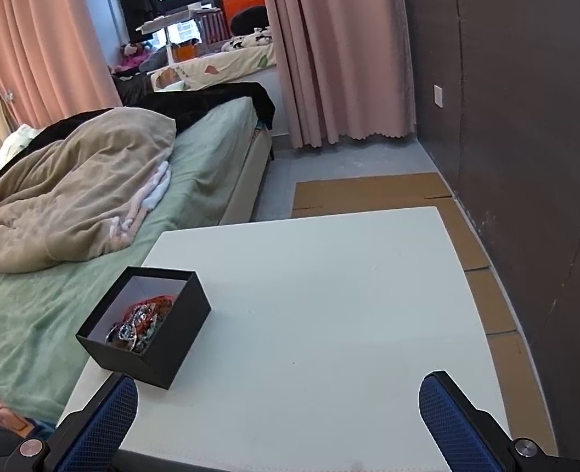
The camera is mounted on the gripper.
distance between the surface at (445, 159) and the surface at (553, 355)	1018 millimetres
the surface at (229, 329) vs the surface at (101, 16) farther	the surface at (101, 16)
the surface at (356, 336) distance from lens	318 millimetres
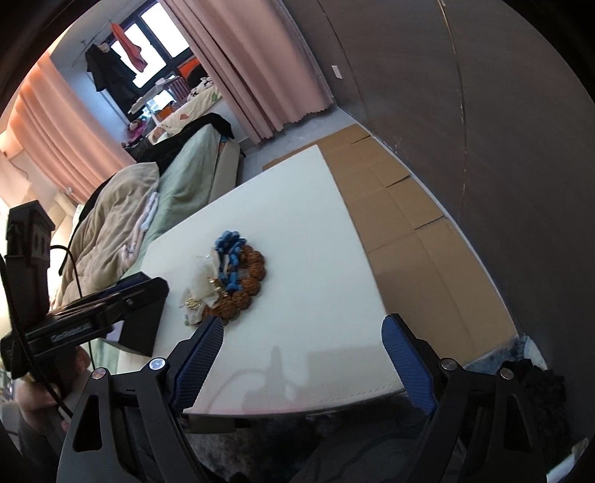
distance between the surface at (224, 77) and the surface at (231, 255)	1593 millimetres
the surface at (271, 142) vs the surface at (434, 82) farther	the surface at (271, 142)
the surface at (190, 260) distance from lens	341 millimetres
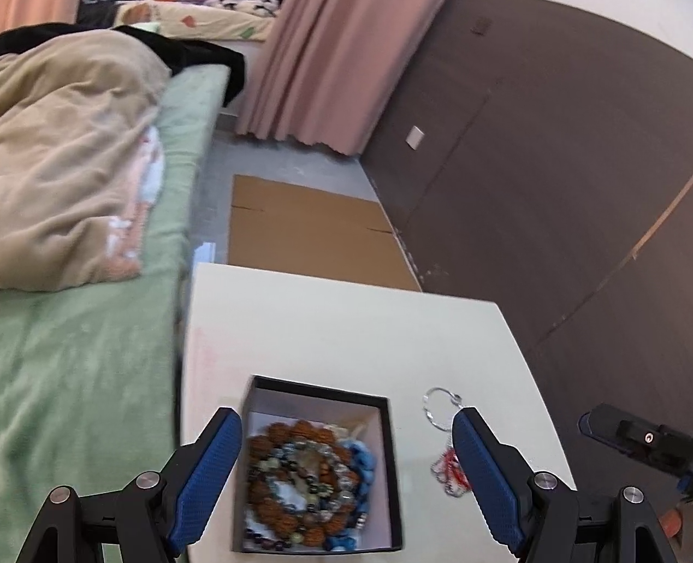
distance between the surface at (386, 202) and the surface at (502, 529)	1573 millimetres
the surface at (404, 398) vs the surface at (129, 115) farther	the surface at (129, 115)
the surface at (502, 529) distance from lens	60 millimetres
